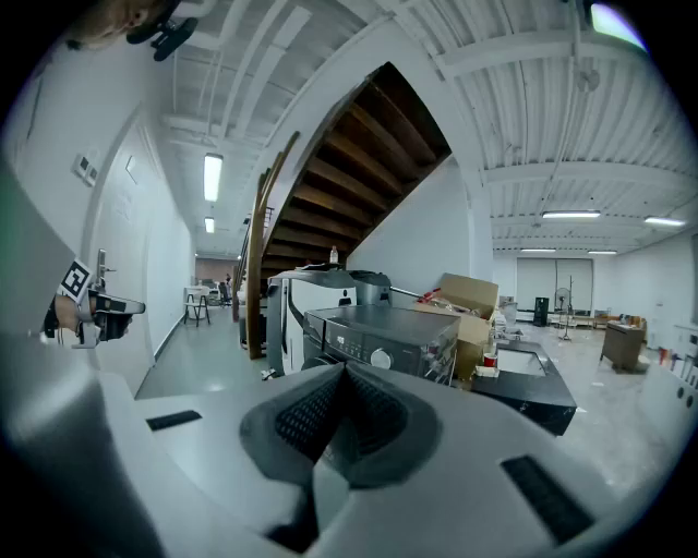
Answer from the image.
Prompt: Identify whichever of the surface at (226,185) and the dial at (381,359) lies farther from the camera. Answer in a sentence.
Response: The surface at (226,185) is the more distant one.

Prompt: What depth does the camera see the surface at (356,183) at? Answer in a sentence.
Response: It's roughly 1.52 m from the lens.

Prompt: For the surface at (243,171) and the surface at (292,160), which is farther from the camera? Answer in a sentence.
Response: It would be the surface at (243,171).

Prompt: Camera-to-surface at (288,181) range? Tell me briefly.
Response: Close to 1.29 m.

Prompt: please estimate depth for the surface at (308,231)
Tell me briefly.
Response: Roughly 1.86 m from the viewpoint.

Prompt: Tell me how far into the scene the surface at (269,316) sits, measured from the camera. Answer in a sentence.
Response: I'd estimate 1.26 m.

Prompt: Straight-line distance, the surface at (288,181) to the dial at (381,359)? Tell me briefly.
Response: Somewhere around 1.54 m.

